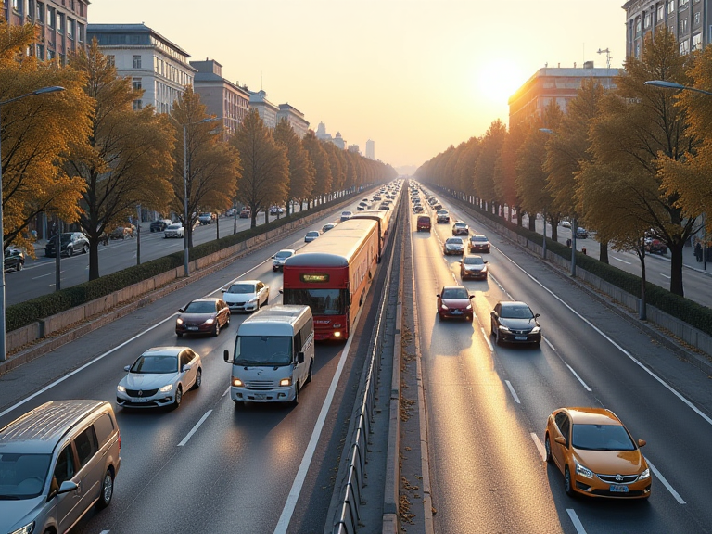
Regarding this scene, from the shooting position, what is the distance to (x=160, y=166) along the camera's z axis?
144 ft

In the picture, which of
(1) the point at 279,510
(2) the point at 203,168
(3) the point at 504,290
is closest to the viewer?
(1) the point at 279,510

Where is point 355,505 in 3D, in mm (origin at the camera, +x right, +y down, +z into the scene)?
(-6, 3852, 12315)

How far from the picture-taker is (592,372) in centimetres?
2638

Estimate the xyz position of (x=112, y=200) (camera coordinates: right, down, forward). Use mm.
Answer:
(-14254, -3882, 45006)

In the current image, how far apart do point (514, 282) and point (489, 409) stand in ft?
94.0

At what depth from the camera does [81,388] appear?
24.0 meters

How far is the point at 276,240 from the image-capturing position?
79175 millimetres

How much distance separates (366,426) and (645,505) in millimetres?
5897

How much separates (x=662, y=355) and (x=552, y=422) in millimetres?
14016

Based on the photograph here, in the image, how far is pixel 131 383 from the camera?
21.6 m

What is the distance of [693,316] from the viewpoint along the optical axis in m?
30.3

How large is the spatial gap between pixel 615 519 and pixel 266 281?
121 ft

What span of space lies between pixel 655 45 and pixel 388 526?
3369 centimetres

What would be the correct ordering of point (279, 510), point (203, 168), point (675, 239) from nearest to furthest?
point (279, 510) → point (675, 239) → point (203, 168)

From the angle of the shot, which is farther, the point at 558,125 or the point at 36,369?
the point at 558,125

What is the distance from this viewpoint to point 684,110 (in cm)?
3620

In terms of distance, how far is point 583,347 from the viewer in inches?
1208

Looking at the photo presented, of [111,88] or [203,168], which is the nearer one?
[111,88]

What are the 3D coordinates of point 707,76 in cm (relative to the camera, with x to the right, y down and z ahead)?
(1197, -648, 2572)

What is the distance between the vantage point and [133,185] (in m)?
43.8

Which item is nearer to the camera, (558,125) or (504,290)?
(504,290)

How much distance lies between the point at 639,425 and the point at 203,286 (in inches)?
1273
